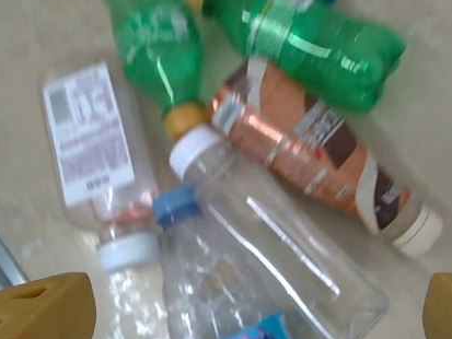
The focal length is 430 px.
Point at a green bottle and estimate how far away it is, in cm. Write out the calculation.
Location: (154, 30)
Endpoints: (115, 37), (189, 14)
Span in the image = √((189 - 115)² + (37 - 14)²) = 77 px
Physical span ≈ 5.5 cm
Depth = focal length · physical span / span in the image = 430 · 5.5 / 77 = 30.7 cm
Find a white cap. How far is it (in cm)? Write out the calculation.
Location: (204, 137)
Endpoints: (172, 167), (211, 128)
Span in the image = √((211 - 172)² + (167 - 128)²) = 55 px
Physical span ≈ 3.7 cm
Depth = focal length · physical span / span in the image = 430 · 3.7 / 55 = 28.9 cm
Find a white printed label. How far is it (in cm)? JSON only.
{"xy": [91, 150], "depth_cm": 29.7}
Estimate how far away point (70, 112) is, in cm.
30.8
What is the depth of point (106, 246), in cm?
28.5
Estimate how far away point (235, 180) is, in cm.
27.2
